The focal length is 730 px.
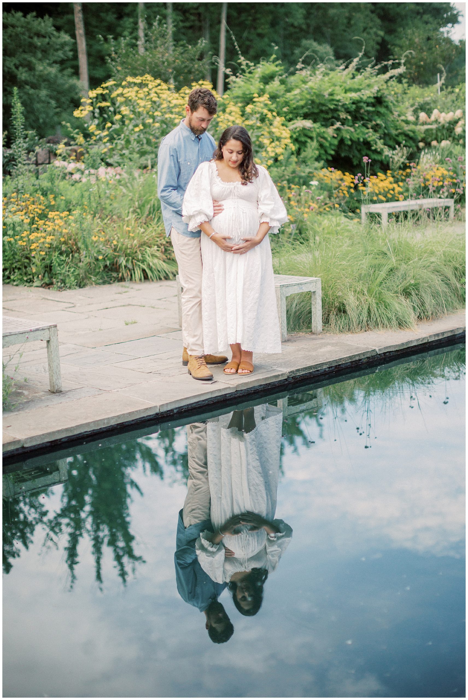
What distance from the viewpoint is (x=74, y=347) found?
5902 millimetres

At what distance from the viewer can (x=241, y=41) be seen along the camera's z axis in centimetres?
3838

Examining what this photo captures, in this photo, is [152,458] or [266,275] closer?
[152,458]

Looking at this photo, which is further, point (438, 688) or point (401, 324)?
point (401, 324)

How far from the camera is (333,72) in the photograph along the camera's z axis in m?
13.1

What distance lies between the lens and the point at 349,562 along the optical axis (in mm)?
2895

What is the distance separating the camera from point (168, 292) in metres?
8.20

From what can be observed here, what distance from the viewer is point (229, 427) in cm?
445

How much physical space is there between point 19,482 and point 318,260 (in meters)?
3.76

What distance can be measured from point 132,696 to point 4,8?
93.5 feet

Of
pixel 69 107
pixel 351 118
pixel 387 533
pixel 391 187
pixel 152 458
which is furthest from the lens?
pixel 69 107

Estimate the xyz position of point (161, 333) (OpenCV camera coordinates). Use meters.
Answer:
(-0.62, -0.14, 6.29)

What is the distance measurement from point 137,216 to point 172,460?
5.94 meters

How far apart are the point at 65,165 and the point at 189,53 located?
16.3 m

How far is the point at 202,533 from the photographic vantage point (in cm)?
316

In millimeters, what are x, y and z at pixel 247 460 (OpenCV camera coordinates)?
(74, 595, 3938)

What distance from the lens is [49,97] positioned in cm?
2544

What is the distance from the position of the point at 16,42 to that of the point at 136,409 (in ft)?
77.8

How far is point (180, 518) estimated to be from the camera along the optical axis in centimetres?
333

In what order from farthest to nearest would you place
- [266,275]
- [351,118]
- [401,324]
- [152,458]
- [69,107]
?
[69,107] > [351,118] > [401,324] > [266,275] > [152,458]

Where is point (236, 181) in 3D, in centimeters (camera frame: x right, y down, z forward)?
(1, -110, 480)

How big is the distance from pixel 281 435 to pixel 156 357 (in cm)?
155

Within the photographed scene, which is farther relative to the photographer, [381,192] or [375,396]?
[381,192]
